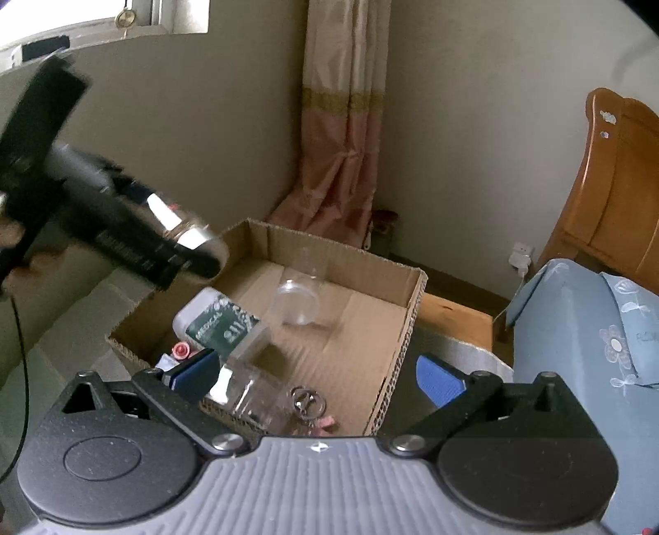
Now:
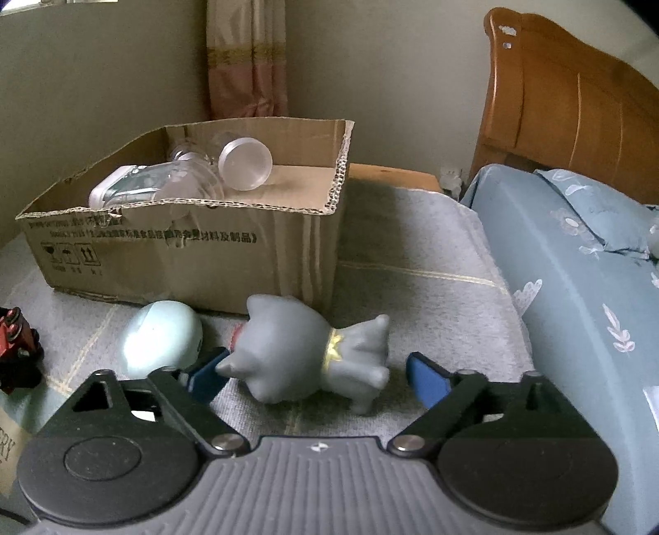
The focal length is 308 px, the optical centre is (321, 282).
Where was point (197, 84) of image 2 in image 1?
[289, 120]
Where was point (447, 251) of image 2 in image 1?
hidden
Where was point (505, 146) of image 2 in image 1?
[580, 242]
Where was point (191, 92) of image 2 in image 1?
[283, 129]
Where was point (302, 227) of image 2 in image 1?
hidden
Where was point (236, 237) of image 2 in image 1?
hidden
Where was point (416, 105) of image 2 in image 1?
[504, 177]
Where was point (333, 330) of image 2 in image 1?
hidden
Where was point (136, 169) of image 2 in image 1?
[218, 303]
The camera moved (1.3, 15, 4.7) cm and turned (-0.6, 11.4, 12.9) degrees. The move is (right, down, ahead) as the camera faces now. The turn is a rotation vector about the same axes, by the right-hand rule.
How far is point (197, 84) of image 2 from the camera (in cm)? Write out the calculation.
Match in image 1: (289, 120)
Lens distortion: too large to triangulate
Depth by eye ≈ 71.6 cm
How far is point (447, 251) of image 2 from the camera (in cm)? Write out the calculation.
Match in image 1: hidden, so can't triangulate
Depth by eye ≈ 25.4 cm
